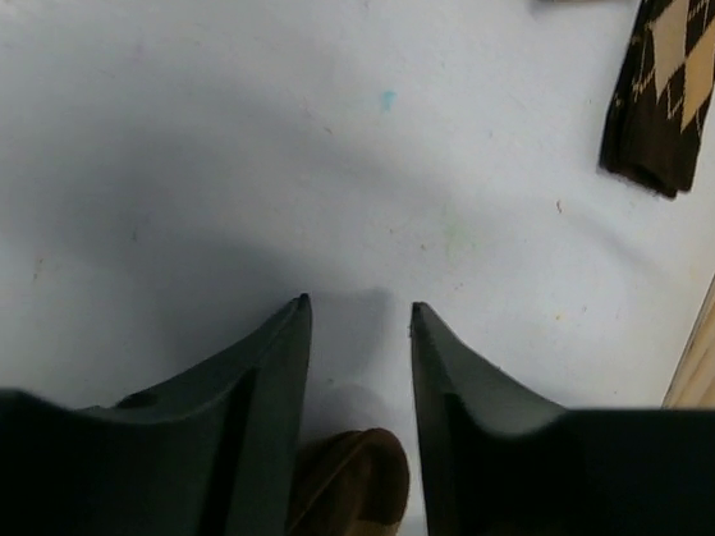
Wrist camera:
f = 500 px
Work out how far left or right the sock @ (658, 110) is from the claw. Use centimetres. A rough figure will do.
Right by 13 cm.
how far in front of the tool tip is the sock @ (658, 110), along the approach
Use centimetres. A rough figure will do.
11 cm.
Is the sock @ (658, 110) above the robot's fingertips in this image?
Yes.
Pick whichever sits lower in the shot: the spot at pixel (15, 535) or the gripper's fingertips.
The spot at pixel (15, 535).
